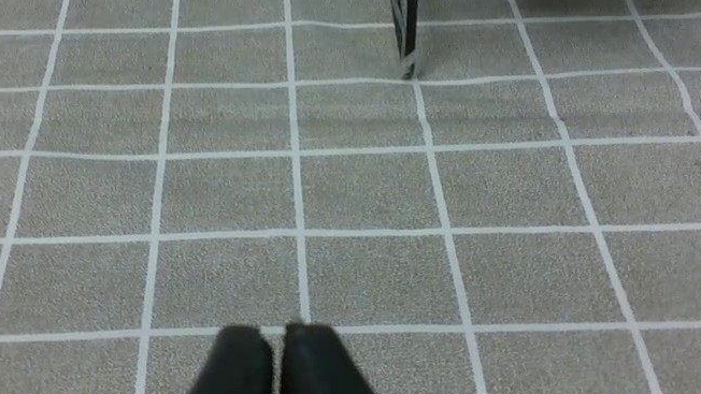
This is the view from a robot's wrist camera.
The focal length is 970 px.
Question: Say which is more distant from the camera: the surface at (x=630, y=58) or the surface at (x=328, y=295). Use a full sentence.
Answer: For the surface at (x=630, y=58) versus the surface at (x=328, y=295), the deeper object is the surface at (x=630, y=58).

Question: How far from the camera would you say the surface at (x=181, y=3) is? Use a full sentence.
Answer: Seen from the camera, the surface at (x=181, y=3) lies at a depth of 42.3 cm.

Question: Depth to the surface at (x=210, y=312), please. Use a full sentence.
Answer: The surface at (x=210, y=312) is at a depth of 30.0 cm.

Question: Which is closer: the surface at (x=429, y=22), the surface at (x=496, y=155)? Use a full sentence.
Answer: Of the surface at (x=429, y=22) and the surface at (x=496, y=155), the lower depth value goes to the surface at (x=496, y=155).

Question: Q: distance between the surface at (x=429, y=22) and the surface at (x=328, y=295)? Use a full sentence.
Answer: The surface at (x=328, y=295) lies at a distance from the surface at (x=429, y=22) of about 16.1 cm.

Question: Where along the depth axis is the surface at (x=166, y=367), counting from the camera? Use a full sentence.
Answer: The camera sees the surface at (x=166, y=367) at a depth of 28.4 cm.

